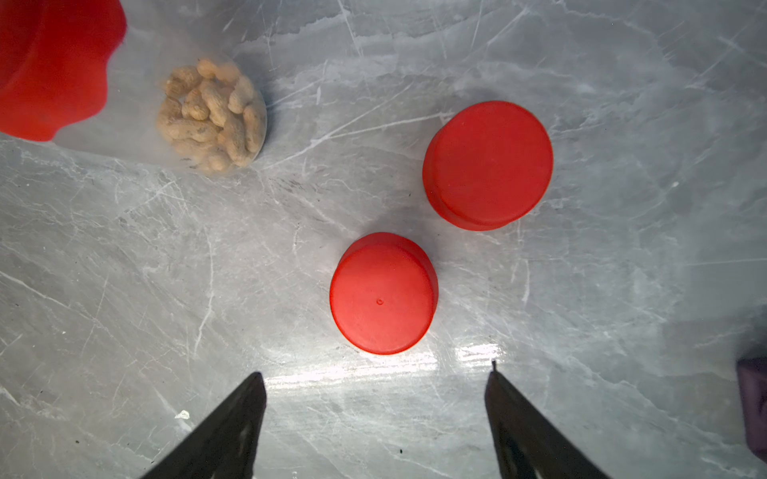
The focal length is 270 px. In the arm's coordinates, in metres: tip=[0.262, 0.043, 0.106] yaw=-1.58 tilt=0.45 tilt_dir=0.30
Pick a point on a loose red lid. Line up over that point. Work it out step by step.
Loose red lid: at (384, 293)
Spot straight below the gripper: (393, 318)
Gap right in the image ≈ -0.006 m
Gap up in the image ≈ 0.014 m
Image right, in the arm's axes = (cos(yaw), sin(yaw)) = (cos(-1.58), sin(-1.58)) = (-0.009, -1.000)
Image up, in the arm's axes = (-sin(yaw), cos(yaw)) = (1.000, -0.009)
Move = gap right × image right + gap up × image up = -0.006 × (-0.009, -1.000) + 0.014 × (1.000, -0.009) = (0.014, 0.006) m
New position = tip + move = (0.262, 0.043) + (0.014, 0.006) = (0.276, 0.049) m
Distance to move = √(0.014² + 0.006²) = 0.015 m
Lined up before the move (within 0.02 m)? 0.015 < 0.02, so yes
